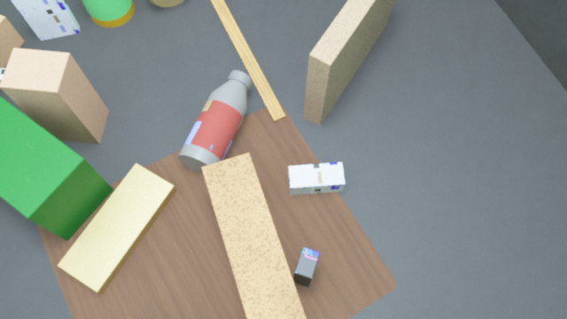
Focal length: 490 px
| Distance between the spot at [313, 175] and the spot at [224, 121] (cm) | 12.2 |
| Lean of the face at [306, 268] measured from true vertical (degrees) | 90 |
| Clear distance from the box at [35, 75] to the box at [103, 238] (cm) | 6.3 |
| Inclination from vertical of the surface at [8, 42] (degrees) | 0 |
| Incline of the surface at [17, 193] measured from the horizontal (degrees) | 0 |
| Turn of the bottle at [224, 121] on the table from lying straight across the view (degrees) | 68 |
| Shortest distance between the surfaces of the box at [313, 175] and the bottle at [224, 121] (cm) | 7.6 |
